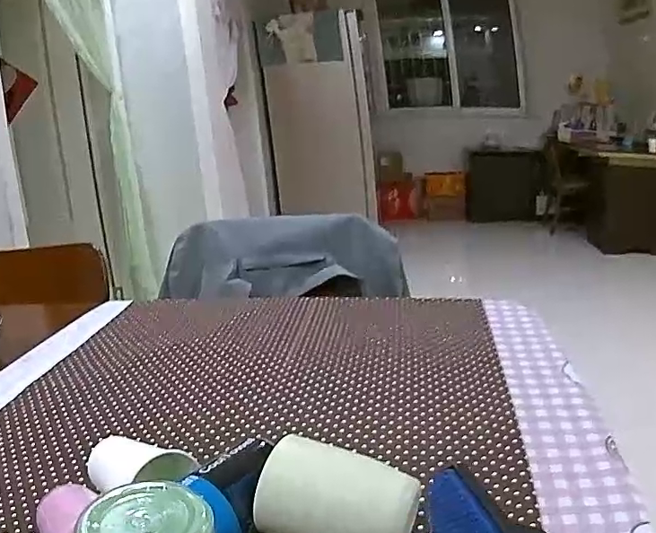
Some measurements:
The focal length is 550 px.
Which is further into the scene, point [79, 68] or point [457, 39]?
point [457, 39]
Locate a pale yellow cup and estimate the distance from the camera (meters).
[336, 497], 0.33 meters
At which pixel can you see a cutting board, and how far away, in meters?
not found
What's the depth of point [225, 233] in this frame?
about 1.14 meters
